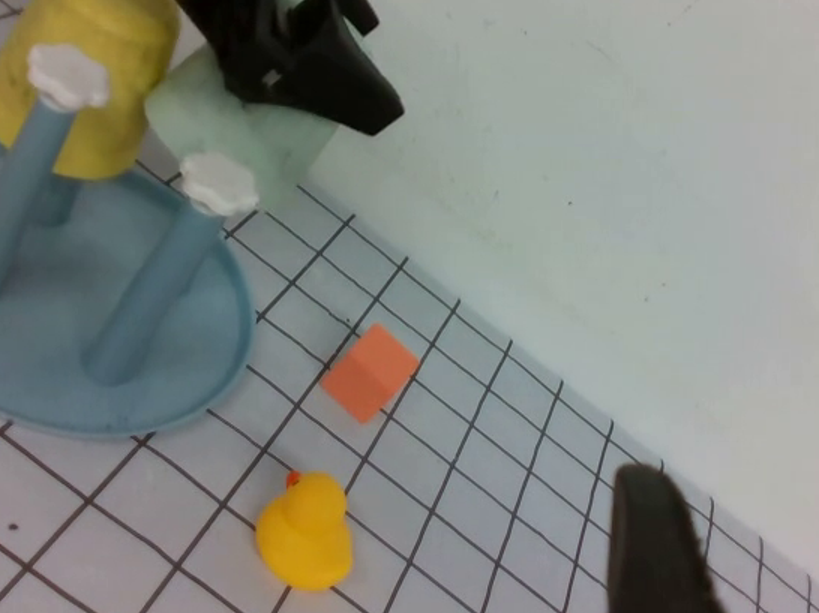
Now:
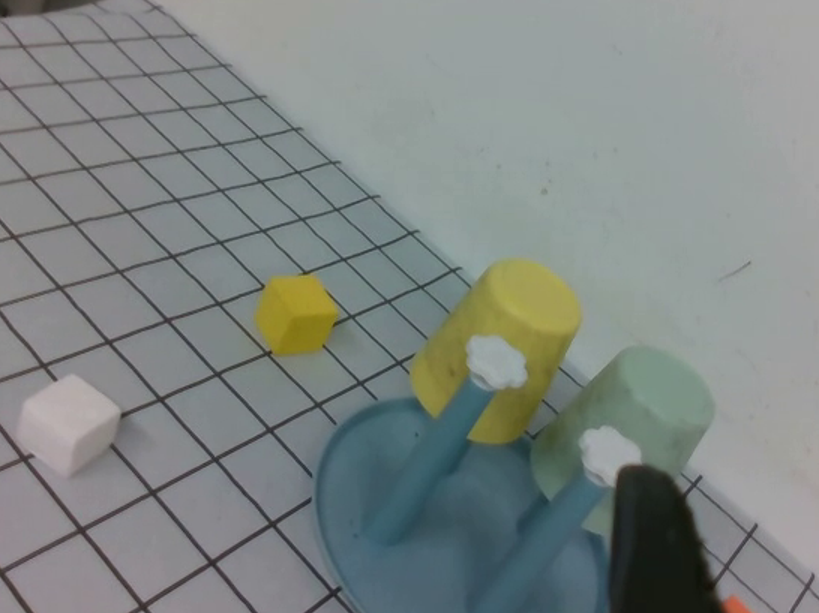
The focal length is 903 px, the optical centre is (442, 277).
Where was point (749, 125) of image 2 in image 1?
out of view
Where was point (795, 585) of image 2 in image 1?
[442, 310]
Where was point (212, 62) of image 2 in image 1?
out of view
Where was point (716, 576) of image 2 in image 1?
[365, 309]
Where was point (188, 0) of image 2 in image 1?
out of view
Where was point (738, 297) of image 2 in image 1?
[383, 20]
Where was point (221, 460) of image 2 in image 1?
out of view
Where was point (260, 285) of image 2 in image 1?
out of view
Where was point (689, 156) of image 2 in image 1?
out of view
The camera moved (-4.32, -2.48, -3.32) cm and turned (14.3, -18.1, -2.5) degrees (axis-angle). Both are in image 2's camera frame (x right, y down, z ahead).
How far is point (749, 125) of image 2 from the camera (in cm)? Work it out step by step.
In image 1: out of view, so can't triangulate
Depth ~ 50.4 cm
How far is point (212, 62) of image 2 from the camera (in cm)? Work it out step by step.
In image 1: out of view, so can't triangulate
Depth ~ 70.3 cm
